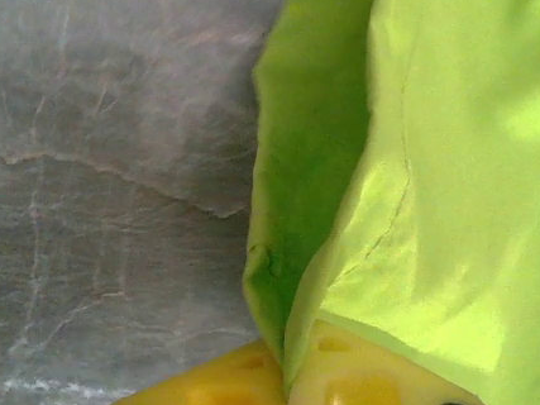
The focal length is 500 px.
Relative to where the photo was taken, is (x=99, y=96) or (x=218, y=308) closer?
(x=99, y=96)

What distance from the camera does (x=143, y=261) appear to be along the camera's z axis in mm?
122

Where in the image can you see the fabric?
(302, 291)

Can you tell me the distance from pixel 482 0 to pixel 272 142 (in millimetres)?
76

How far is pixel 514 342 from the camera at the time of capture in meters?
0.161

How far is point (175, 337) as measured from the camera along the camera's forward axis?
12.9cm

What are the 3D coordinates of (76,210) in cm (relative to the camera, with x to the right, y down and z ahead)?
(-4.4, 0.2, 11.4)

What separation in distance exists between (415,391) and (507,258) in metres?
0.103

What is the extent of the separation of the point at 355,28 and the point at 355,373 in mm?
86

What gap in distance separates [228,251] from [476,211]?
0.075 metres

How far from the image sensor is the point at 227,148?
12.4 cm

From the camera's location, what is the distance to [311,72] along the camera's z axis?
12.4cm

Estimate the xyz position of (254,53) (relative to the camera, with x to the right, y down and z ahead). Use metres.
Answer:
(-0.004, -0.037, 0.121)

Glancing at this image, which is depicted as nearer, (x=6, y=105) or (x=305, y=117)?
(x=6, y=105)

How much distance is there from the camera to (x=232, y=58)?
0.392ft

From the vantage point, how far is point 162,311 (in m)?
0.127

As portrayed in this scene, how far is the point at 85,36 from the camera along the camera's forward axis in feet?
0.351
